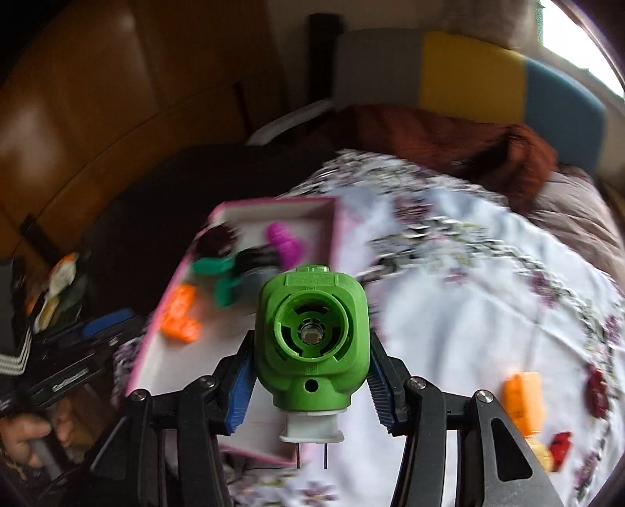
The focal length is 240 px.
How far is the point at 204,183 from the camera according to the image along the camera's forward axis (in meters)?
0.458

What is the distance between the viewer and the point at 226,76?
81.1 cm

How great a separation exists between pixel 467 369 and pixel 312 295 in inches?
7.52

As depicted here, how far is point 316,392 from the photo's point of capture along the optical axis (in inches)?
3.20

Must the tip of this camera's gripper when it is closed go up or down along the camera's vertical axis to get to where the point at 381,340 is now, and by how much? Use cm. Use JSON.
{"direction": "down", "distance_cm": 2.5}

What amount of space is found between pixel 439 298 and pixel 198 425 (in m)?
0.240

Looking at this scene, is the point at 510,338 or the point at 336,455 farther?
the point at 510,338

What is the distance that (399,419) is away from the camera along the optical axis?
6.1cm

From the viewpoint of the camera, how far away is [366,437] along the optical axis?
0.156 metres

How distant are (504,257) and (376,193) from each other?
0.703 feet

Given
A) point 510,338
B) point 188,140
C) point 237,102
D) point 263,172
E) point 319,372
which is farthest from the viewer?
point 237,102

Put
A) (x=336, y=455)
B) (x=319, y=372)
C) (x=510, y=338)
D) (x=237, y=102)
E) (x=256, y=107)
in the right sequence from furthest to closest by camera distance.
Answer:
(x=256, y=107) > (x=237, y=102) > (x=510, y=338) > (x=336, y=455) > (x=319, y=372)

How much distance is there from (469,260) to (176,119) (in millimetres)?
1116

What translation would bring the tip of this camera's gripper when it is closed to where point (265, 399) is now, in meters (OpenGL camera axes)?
(-0.040, -0.073, -0.055)

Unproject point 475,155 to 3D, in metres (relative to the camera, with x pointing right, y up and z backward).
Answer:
(0.410, 0.292, -0.439)

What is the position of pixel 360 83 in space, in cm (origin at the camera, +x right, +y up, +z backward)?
(19.2, 73.5, -70.3)

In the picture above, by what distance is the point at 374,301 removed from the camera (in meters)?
0.232

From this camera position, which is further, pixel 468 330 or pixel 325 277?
pixel 468 330

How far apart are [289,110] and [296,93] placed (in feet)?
0.423

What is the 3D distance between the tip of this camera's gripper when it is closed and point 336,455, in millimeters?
112

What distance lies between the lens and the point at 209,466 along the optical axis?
0.131 feet

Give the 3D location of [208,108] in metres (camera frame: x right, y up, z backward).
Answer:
(-0.473, 0.761, -0.845)

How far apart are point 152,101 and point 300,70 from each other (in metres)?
0.839

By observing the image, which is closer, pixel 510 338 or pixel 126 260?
pixel 510 338

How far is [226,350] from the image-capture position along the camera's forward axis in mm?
218

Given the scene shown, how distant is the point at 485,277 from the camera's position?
0.763 ft

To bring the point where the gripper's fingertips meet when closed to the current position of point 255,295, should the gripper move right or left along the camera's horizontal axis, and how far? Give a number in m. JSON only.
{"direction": "left", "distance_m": 0.051}
